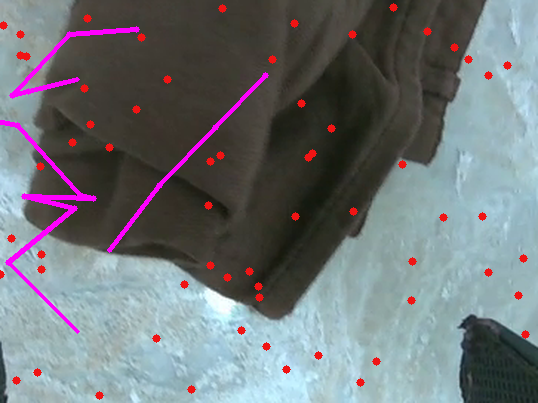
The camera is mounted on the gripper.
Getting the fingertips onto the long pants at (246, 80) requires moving 0.2 inches to the right, 0.5 inches up and 3.7 inches forward.
